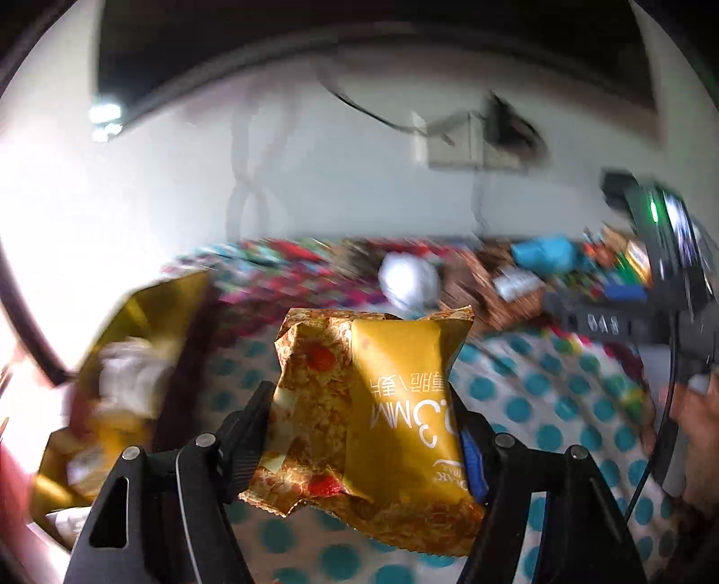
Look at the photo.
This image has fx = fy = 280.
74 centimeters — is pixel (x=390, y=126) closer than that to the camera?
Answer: yes
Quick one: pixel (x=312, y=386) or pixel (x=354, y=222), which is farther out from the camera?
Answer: pixel (x=354, y=222)
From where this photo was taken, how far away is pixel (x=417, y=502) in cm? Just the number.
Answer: 6.9
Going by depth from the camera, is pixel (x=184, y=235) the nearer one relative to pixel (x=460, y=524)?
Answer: no
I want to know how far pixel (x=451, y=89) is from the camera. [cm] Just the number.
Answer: 28.8
